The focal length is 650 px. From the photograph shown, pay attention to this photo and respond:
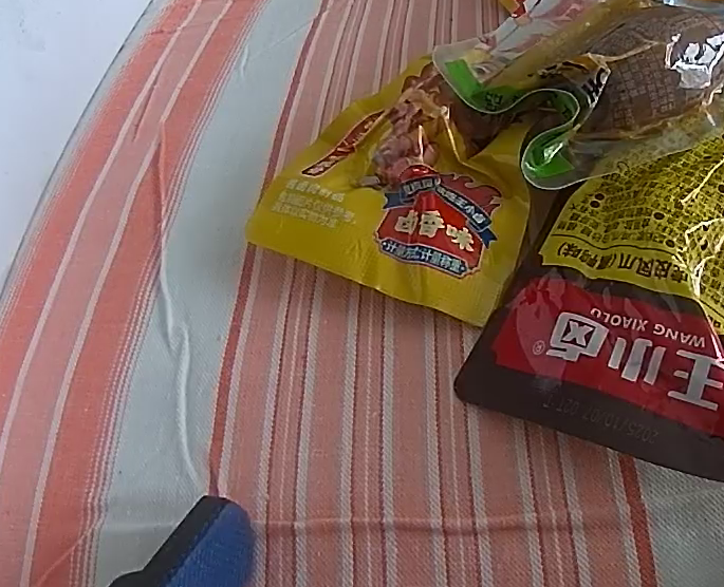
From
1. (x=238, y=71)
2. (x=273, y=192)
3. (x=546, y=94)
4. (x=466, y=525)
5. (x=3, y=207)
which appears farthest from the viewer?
(x=238, y=71)

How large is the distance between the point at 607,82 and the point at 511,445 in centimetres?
8.2

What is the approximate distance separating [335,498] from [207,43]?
0.629 ft

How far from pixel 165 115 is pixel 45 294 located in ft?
0.251

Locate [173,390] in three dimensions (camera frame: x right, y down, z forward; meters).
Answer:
(-0.043, 0.021, 0.142)

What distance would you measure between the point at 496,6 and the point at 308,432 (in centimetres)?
17.1

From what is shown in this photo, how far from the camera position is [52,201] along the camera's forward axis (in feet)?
0.650

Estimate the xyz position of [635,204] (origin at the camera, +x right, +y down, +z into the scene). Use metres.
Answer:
(0.056, -0.019, 0.127)

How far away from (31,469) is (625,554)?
13.0 cm

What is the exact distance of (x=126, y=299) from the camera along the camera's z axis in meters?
0.162

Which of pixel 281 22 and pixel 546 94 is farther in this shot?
pixel 281 22

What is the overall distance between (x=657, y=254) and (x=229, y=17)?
8.21 inches

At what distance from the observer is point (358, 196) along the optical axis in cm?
15.0

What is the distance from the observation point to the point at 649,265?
117 millimetres

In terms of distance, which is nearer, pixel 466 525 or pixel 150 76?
pixel 466 525

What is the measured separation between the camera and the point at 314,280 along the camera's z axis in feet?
0.502

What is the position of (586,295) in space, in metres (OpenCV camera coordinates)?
(0.043, 0.000, 0.120)

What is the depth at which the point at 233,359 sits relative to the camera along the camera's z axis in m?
0.144

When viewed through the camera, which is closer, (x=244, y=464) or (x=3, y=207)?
(x=244, y=464)

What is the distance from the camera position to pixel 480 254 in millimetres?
139

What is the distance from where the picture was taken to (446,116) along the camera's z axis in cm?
14.7

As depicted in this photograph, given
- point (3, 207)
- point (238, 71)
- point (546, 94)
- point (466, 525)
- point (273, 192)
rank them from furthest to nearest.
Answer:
point (238, 71), point (3, 207), point (273, 192), point (546, 94), point (466, 525)

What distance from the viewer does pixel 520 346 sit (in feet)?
0.400
